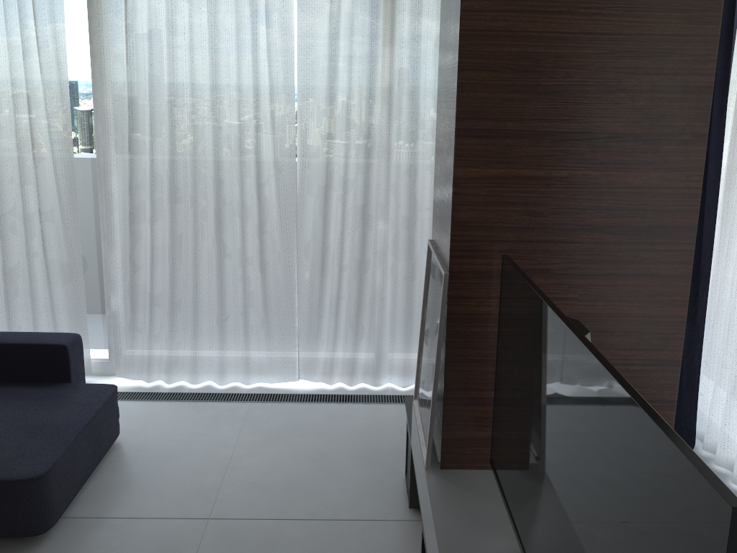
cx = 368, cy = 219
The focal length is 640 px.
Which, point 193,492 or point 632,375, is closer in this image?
point 632,375

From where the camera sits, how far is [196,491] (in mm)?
2867

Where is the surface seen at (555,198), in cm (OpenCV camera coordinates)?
(60, -7, 202)

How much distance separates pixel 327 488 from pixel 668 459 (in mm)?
2275

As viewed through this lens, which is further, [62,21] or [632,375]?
[62,21]

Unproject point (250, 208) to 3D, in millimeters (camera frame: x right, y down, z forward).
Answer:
(-693, -66, 3743)

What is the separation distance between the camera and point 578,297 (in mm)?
2080

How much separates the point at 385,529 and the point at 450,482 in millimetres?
691

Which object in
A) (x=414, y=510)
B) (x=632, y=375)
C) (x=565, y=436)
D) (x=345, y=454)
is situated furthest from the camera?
(x=345, y=454)

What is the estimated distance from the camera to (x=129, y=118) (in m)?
3.55

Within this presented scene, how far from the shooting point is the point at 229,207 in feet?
12.2

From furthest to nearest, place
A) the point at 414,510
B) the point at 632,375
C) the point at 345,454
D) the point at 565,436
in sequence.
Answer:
the point at 345,454 > the point at 414,510 > the point at 632,375 > the point at 565,436

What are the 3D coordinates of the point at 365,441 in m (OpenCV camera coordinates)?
(-0.02, 1.15, 3.32)

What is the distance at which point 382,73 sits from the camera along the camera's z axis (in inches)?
142

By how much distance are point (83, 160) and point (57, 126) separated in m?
0.24

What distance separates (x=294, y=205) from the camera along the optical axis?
3712 mm

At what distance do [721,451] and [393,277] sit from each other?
1.90m

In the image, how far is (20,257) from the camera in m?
3.84

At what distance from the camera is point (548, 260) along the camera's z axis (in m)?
2.06

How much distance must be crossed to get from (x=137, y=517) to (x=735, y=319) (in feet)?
9.41

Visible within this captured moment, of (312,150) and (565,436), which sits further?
(312,150)

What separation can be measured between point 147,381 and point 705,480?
362 centimetres

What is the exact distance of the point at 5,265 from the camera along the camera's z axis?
3774 mm
